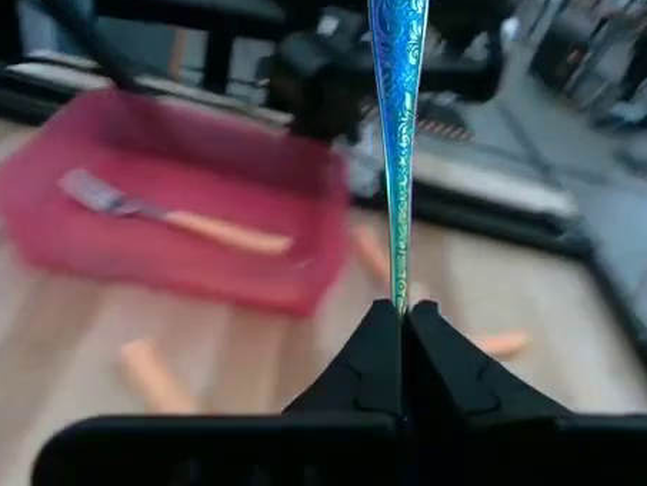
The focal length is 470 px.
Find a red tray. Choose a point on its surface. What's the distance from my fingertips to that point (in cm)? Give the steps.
Where the fingertips would meet: pixel (398, 322), depth: about 10.9 cm
Red tray: pixel (189, 157), depth: about 48.9 cm
Forward = object depth - fingertip depth = 48.9 - 10.9 = 38.0 cm
Right of the fingertips: about -18.4 cm
Down from the fingertips: about -10.9 cm
Total distance = sqrt(forward^2 + right^2 + down^2) = sqrt(38.0^2 + (-18.4)^2 + (-10.9)^2) = 43.6 cm
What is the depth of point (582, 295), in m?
0.542
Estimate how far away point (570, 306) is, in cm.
51.7
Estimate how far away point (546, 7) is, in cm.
407.8
